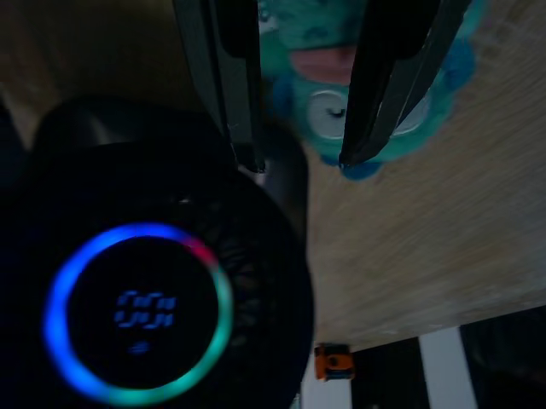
**Question:** how far away is the teal plush toy at column 329, row 59 from the camera in this shot
Give it in millimeters.
**Answer:** about 133 mm

**Question:** For this image, determine the depth of the spot at pixel column 487, row 27. Give it in millimeters.
**Answer:** about 136 mm

**Question:** Could you check which is nearer to the camera, the spot at pixel column 497, row 26 or the spot at pixel column 430, row 222?
**Answer:** the spot at pixel column 497, row 26

